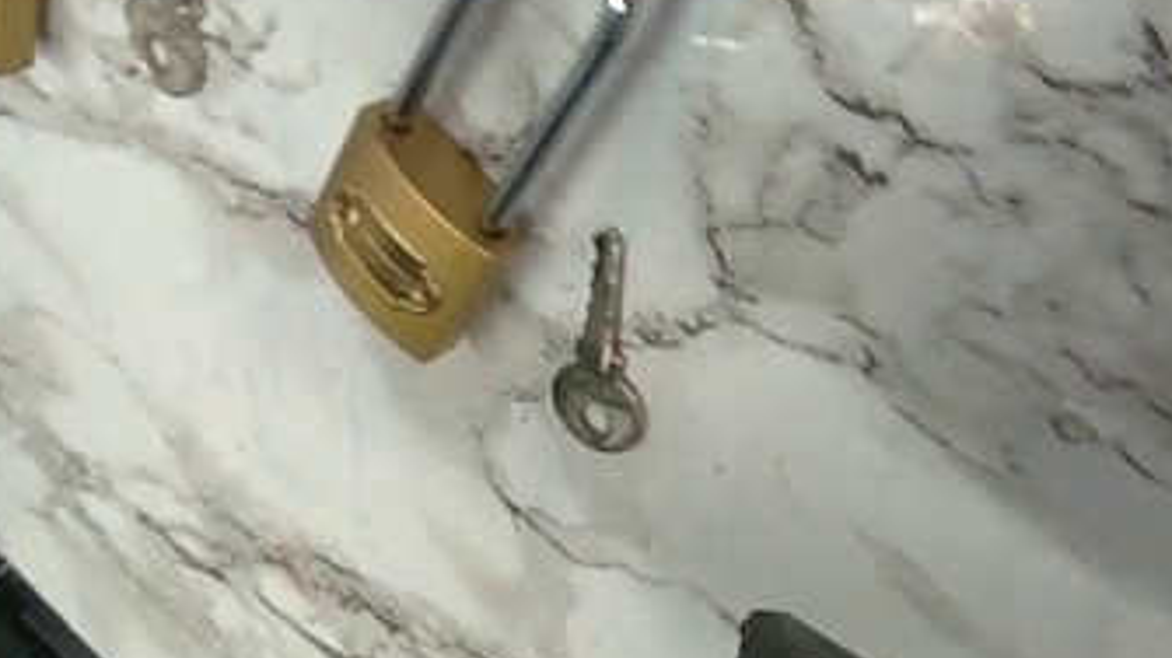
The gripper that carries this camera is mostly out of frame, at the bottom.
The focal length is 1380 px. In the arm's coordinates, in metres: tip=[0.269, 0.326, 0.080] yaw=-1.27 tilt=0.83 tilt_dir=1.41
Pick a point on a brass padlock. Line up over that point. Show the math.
Brass padlock: pixel (418, 232)
Where the gripper would land: (694, 427)
Error right in the picture ≈ -0.039 m
Error up in the picture ≈ 0.022 m
Picture right, in the arm's axes = (cos(yaw), sin(yaw)) = (cos(-1.27), sin(-1.27)) = (0.296, -0.955)
Picture up, in the arm's axes = (-sin(yaw), cos(yaw)) = (0.955, 0.296)
Move = error right × picture right + error up × picture up = -0.039 × (0.296, -0.955) + 0.022 × (0.955, 0.296) = (0.009, 0.044) m
Target = tip + move = (0.269, 0.326) + (0.009, 0.044) = (0.278, 0.370) m
Length of the move = √(0.009² + 0.044²) = 0.045 m
Lined up to begin with (within 0.02 m)? 0.045 ≥ 0.02, so no
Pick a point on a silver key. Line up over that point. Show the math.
Silver key: pixel (162, 12)
Where the gripper would land: (694, 427)
Error right in the picture ≈ -0.108 m
Error up in the picture ≈ 0.041 m
Picture right, in the arm's axes = (cos(yaw), sin(yaw)) = (cos(-1.27), sin(-1.27)) = (0.296, -0.955)
Picture up, in the arm's axes = (-sin(yaw), cos(yaw)) = (0.955, 0.296)
Move = error right × picture right + error up × picture up = -0.108 × (0.296, -0.955) + 0.041 × (0.955, 0.296) = (0.007, 0.115) m
Target = tip + move = (0.269, 0.326) + (0.007, 0.115) = (0.276, 0.441) m
Length of the move = √(0.007² + 0.115²) = 0.115 m
Lined up to begin with (within 0.02 m)? 0.115 ≥ 0.02, so no
